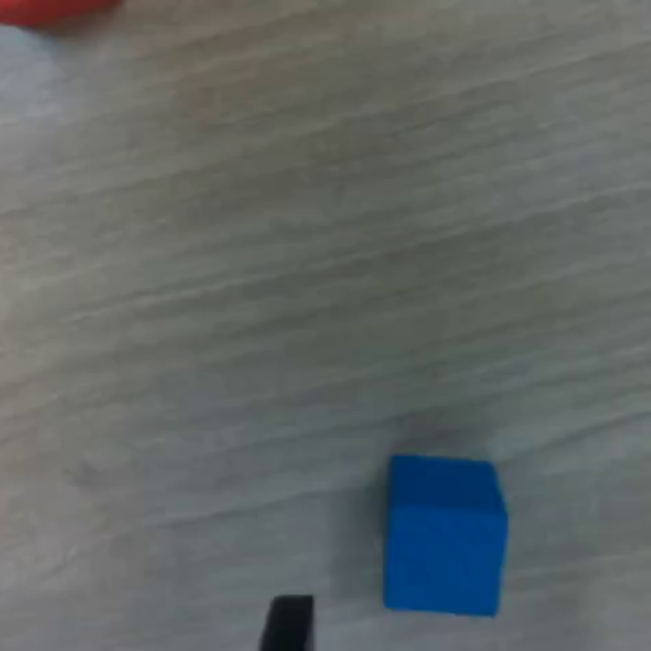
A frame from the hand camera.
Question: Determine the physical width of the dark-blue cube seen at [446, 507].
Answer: Maybe 1.0 inches.

